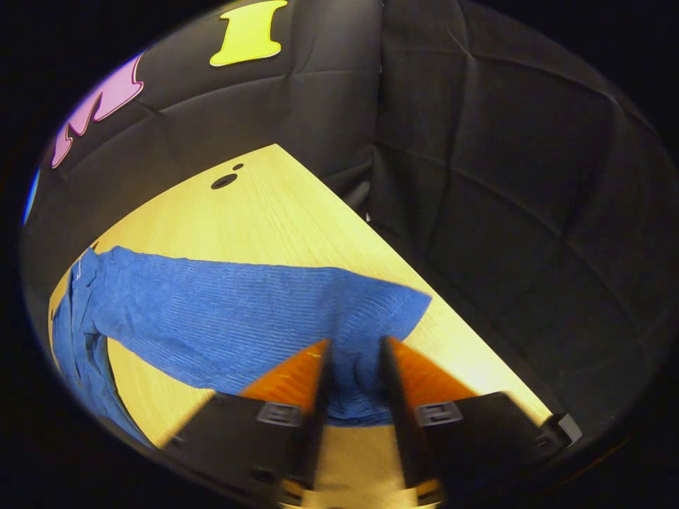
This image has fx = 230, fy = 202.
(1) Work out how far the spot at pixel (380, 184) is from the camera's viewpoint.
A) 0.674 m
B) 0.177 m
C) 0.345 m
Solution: A
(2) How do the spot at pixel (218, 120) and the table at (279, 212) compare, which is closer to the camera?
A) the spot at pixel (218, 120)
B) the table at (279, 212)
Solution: B
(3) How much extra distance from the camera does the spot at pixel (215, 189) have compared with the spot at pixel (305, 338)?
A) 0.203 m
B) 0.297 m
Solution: A
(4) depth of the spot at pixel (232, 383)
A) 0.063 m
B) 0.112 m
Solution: B
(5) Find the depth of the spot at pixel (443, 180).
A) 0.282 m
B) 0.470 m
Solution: B
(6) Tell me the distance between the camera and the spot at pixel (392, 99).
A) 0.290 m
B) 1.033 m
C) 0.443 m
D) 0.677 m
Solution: C
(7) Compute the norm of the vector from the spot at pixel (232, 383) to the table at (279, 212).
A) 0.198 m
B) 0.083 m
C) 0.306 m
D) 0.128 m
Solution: A
